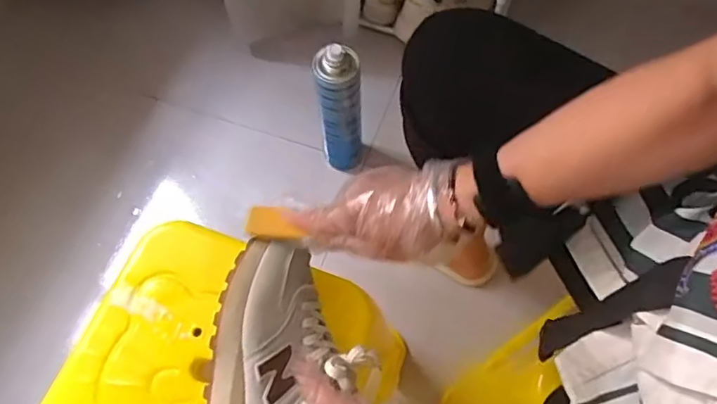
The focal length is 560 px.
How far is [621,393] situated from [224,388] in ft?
0.926

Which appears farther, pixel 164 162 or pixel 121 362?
pixel 164 162

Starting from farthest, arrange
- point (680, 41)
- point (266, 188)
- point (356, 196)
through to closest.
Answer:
point (680, 41)
point (266, 188)
point (356, 196)

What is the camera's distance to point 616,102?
35.6cm

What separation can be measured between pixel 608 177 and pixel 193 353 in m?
0.386

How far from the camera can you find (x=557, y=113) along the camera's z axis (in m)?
0.391

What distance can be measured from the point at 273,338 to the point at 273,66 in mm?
661

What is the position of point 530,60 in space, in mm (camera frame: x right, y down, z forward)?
(157, -129, 512)

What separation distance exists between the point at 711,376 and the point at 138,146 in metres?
0.973

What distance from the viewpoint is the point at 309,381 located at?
44.8 centimetres

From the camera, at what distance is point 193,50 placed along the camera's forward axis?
3.314ft

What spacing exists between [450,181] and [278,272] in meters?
0.162

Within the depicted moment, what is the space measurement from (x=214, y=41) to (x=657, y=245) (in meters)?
0.836

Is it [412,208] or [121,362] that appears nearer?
[412,208]

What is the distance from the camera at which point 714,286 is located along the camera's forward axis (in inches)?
8.96

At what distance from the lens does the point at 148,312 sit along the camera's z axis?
53.5 cm

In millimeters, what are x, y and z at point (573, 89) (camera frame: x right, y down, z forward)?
(194, -102, 507)

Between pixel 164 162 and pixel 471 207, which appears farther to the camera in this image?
pixel 164 162

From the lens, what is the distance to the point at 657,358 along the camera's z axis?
0.240m

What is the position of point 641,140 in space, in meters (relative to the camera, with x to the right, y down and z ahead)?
(0.178, -0.039, 0.352)

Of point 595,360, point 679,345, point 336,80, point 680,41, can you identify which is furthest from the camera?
point 680,41

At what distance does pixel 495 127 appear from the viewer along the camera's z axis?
54.5 centimetres

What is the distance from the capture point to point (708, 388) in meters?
0.211
